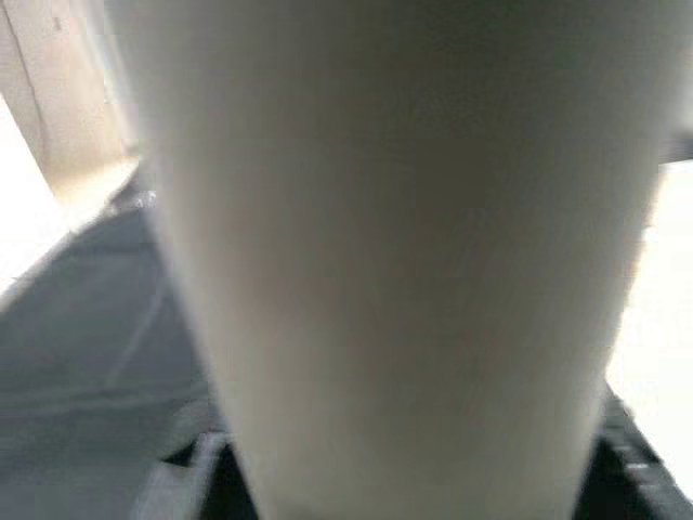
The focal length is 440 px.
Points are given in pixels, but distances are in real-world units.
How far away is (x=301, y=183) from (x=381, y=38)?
0.014 meters

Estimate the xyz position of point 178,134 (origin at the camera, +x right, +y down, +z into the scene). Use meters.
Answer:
(-0.016, -0.012, 0.042)

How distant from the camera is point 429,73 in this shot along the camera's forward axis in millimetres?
34

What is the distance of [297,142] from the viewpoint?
0.038 meters

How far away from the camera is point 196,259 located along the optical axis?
48 mm

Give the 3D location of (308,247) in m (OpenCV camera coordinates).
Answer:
(-0.004, -0.001, 0.042)

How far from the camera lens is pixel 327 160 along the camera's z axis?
1.49 inches

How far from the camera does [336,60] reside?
34mm

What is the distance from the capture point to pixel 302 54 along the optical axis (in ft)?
0.112

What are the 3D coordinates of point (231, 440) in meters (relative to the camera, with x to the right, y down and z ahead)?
(-0.016, 0.026, 0.062)

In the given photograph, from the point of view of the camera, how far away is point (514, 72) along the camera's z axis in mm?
34

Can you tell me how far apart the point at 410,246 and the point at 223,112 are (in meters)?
0.021

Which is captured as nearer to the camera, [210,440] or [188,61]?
[188,61]

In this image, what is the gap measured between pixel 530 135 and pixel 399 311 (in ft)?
0.066

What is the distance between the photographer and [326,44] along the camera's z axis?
0.034 meters

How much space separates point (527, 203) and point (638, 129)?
0.47 inches

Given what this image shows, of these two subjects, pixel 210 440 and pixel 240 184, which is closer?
pixel 240 184

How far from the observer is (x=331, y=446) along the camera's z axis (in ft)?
0.181

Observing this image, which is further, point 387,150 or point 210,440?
point 210,440

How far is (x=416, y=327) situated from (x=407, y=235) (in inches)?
0.42
